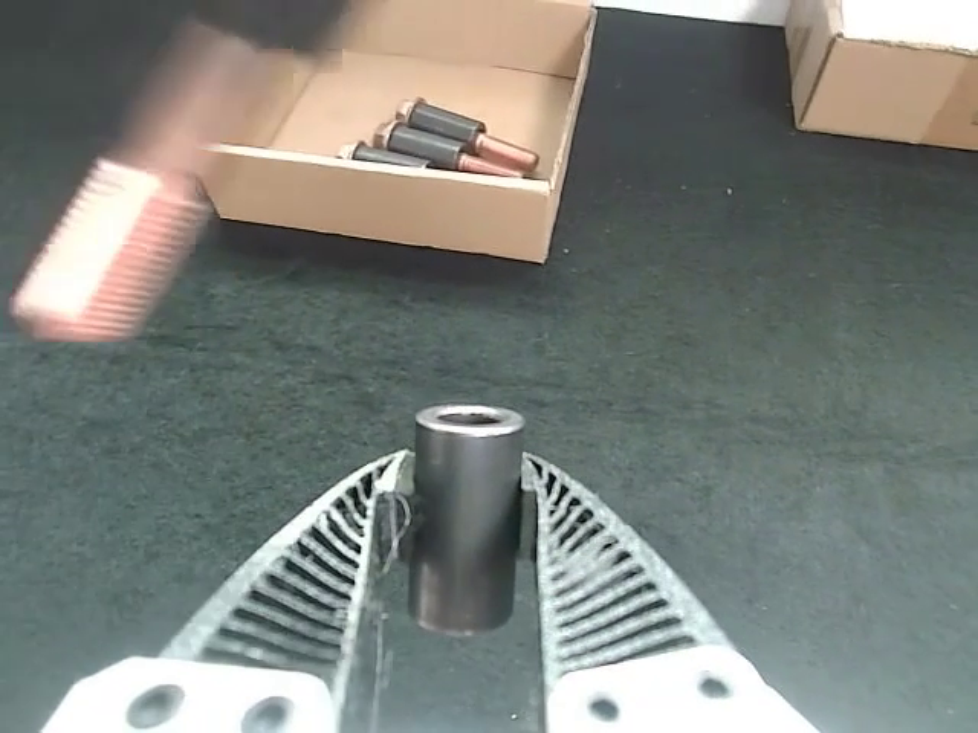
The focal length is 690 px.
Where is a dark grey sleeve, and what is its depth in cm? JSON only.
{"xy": [468, 512], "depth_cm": 12.0}
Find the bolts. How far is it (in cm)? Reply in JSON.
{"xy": [445, 139], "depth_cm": 33.7}
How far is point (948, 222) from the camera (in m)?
0.335
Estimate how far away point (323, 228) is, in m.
0.318
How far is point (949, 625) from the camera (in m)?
0.210
